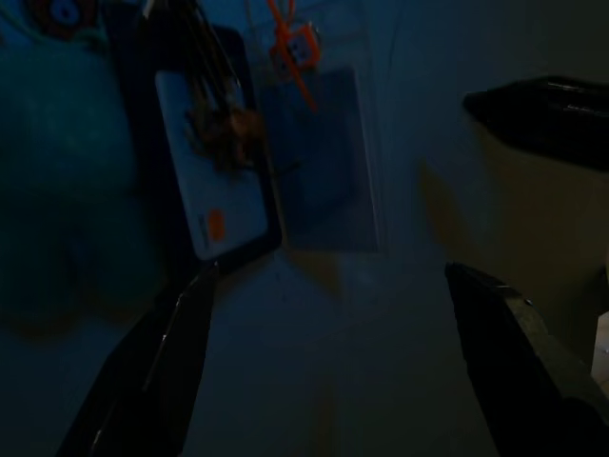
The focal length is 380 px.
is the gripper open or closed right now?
It's open, with a wide gap between the fingers.

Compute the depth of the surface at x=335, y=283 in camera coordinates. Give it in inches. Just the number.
9.1

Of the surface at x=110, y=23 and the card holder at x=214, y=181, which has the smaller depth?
surface at x=110, y=23

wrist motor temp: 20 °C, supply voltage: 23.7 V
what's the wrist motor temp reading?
20 °C

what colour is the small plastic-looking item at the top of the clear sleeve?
It's orange.

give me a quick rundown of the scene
The image is very dark, with black gripper fingers coming in from the edges. Near the top there's a dark-framed badge-like holder next to a clear plastic sleeve, with an orange item and some stringy bits on top. A bluish, fabric-like object sits on the left.

